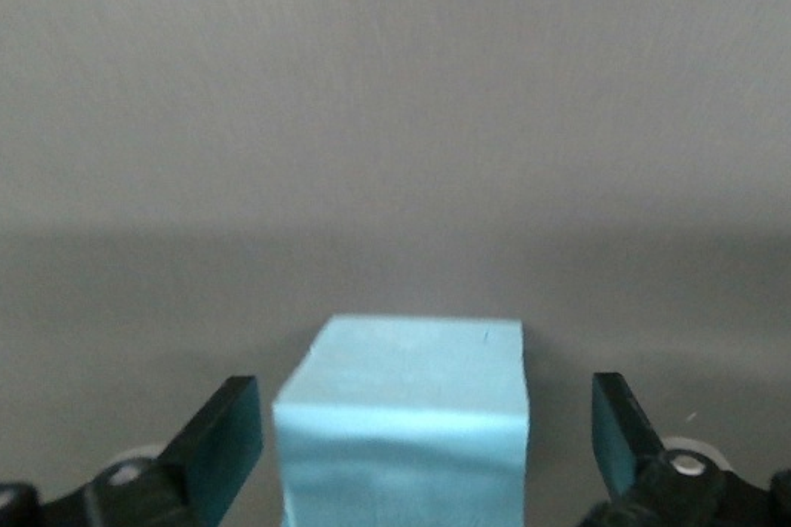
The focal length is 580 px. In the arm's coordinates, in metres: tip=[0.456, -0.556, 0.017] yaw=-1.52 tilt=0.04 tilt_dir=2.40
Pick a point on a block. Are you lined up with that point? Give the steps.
Block: at (402, 425)
Where the gripper would land: (428, 412)
Error right in the picture: about -0.002 m
Error up in the picture: about 0.012 m, ignoring height (the point only appears below the landing spot because of the viewpoint)
Picture right, in the arm's axes = (cos(yaw), sin(yaw)) = (cos(-1.52), sin(-1.52)) = (0.051, -0.999)
Picture up, in the arm's axes = (-sin(yaw), cos(yaw)) = (0.999, 0.051)
Move = error right * picture right + error up * picture up = -0.002 * (0.051, -0.999) + 0.012 * (0.999, 0.051) = (0.012, 0.003) m
Goal = tip + move = (0.456, -0.556) + (0.012, 0.003) = (0.468, -0.553) m
Length of the move = sqrt(0.012^2 + 0.003^2) = 0.012 m
Lined up (within 0.02 m)? 0.012 < 0.02, so yes
